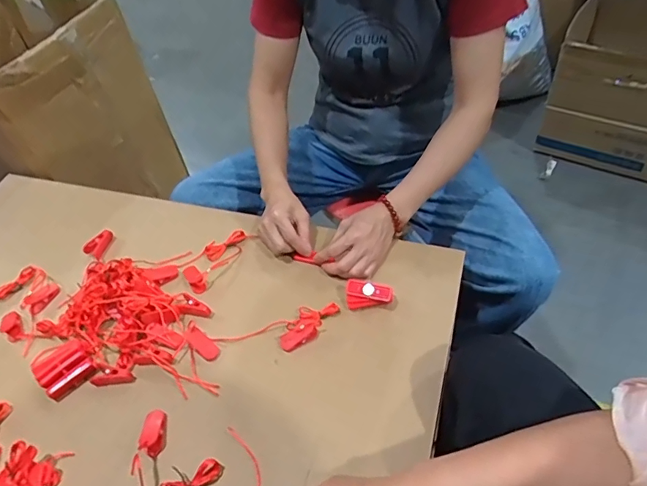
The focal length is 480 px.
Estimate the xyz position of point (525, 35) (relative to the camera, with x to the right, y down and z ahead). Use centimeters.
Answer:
(60.1, -61.9, 142.2)

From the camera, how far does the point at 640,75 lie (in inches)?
45.11

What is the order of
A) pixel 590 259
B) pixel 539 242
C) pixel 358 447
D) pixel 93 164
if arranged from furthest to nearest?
pixel 590 259 > pixel 93 164 > pixel 539 242 > pixel 358 447

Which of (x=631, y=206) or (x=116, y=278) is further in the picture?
(x=631, y=206)

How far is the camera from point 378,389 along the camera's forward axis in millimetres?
573

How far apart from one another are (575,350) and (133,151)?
1.063 metres

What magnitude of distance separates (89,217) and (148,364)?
329mm

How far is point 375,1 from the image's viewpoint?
690 millimetres

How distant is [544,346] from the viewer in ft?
3.365

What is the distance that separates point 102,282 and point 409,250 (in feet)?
1.388

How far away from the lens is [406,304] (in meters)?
0.636

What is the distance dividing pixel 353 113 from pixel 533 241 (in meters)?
0.367

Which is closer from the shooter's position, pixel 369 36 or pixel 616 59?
pixel 369 36

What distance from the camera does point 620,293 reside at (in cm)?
108.1

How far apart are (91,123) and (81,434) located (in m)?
0.664

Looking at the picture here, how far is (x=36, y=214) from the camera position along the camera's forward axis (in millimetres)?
815

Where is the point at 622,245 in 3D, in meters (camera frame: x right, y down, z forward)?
(0.730, 0.006, 1.165)

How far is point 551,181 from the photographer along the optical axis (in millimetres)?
1352

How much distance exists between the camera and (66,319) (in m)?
0.634

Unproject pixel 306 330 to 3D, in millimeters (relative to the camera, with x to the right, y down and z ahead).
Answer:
(-21, 109, 592)

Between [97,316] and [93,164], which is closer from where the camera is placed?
[97,316]

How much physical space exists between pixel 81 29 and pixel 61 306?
558 millimetres

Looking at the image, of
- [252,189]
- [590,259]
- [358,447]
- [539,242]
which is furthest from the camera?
[590,259]
